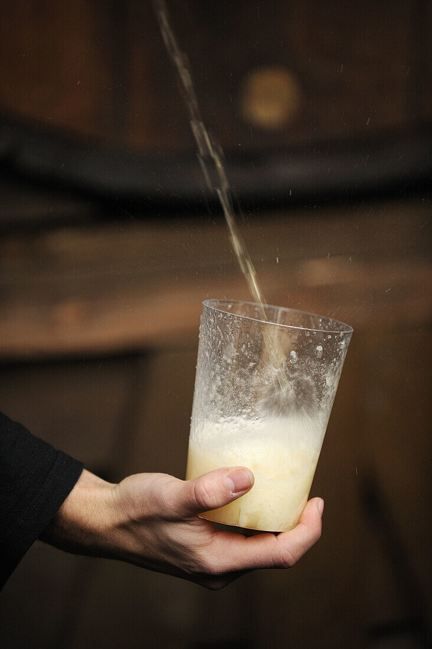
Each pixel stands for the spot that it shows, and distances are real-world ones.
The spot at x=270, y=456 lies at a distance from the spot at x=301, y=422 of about 0.03 metres.
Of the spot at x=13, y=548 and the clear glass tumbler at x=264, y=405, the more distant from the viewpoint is the spot at x=13, y=548.
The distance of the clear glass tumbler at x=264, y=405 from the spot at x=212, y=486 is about 0.05 metres.
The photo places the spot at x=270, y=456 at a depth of 0.45 metres.
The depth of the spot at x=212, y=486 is 0.44 metres.
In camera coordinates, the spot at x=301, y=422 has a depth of 0.45 metres.
